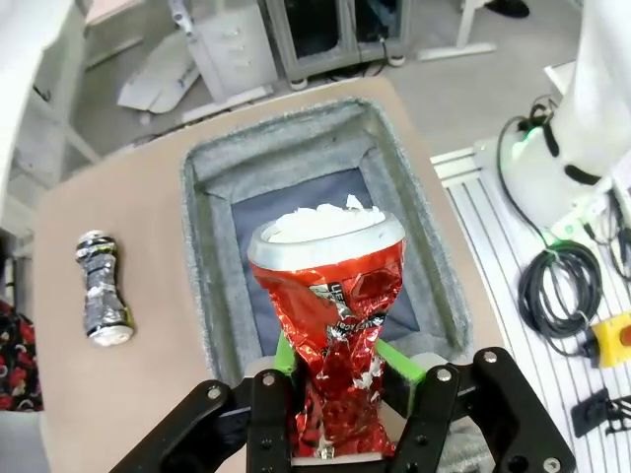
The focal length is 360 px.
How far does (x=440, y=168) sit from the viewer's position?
1.849 ft

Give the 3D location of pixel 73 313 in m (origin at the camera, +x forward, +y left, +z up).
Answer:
(0.400, 0.328, -0.097)

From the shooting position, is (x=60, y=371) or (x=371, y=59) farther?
(x=371, y=59)

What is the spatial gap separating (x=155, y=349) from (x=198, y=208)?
17.2cm

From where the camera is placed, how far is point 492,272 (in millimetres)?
494

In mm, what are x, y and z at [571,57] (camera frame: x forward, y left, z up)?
(1493, -1485, 1072)

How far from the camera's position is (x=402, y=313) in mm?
353

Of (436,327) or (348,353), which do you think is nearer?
(348,353)

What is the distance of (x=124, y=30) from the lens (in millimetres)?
1935

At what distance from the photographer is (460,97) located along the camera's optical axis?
1440mm

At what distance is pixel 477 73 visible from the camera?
1478 millimetres

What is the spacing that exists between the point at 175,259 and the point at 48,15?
4.271 ft

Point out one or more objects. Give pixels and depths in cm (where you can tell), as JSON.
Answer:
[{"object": "red can", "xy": [329, 281], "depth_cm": 9.4}, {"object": "Can basket", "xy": [201, 236]}]

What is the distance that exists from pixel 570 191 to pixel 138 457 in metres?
0.527

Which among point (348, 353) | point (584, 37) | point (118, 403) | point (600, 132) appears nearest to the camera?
point (348, 353)

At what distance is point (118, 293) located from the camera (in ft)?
1.274

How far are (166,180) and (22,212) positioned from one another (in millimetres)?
1507

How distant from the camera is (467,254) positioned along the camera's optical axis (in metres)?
0.374
